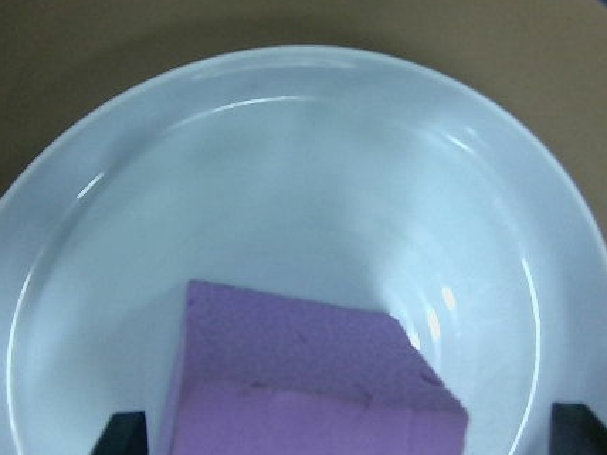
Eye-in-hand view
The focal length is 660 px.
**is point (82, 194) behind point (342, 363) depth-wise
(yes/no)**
Yes

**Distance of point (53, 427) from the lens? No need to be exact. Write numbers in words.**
Nineteen centimetres

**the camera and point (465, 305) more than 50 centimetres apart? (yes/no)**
No

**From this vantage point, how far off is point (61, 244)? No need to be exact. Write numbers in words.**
Eighteen centimetres

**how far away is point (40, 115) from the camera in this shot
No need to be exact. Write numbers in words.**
Seventeen centimetres

